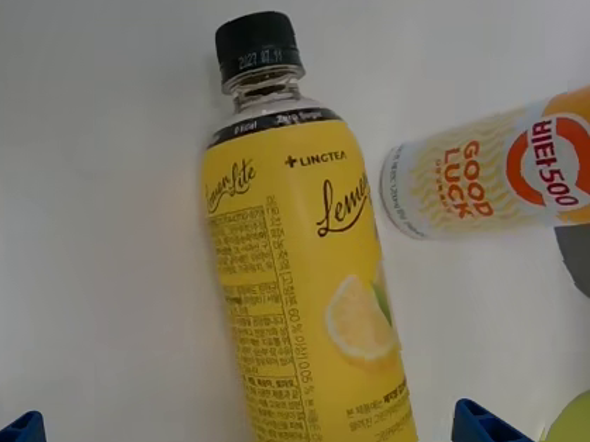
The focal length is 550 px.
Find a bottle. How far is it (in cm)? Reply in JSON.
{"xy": [302, 346], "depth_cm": 19.0}
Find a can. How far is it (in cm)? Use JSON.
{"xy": [492, 178], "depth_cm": 22.2}
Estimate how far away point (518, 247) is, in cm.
33.5
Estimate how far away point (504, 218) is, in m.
0.230
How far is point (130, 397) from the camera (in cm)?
21.8
